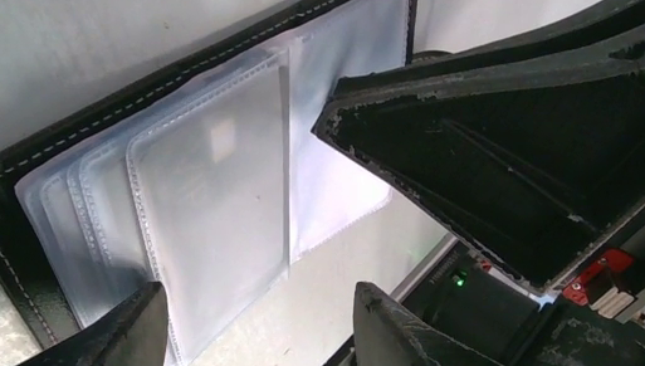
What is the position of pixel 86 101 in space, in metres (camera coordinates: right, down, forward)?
(-0.052, -0.018, 0.116)

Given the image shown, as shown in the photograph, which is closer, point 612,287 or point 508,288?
point 612,287

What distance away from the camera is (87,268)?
0.415ft

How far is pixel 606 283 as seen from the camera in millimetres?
150

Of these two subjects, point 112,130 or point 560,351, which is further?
point 560,351

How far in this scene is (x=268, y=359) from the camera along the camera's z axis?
0.842ft

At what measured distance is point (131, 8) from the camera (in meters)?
0.115

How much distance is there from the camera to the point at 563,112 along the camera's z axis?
14.7 centimetres

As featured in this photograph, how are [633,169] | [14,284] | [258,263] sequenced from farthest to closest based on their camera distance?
[258,263] > [633,169] > [14,284]

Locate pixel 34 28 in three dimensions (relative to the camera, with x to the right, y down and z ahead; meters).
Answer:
(-0.055, -0.030, 0.100)

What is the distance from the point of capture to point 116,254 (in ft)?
0.430

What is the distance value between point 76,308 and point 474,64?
0.131 metres

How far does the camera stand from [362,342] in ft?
0.423

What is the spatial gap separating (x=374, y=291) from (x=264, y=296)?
0.100m

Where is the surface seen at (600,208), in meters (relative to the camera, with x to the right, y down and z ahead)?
(0.072, 0.007, 0.149)

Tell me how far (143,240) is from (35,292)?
29mm

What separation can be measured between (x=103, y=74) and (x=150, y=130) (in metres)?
0.016

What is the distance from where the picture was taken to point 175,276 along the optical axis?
6.03 inches

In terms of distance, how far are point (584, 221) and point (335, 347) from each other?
20.3 centimetres

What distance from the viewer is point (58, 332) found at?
130mm

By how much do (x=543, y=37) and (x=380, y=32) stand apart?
5.0cm

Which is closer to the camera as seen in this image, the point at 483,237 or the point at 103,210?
the point at 103,210

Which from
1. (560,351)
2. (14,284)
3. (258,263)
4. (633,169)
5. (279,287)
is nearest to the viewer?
(14,284)
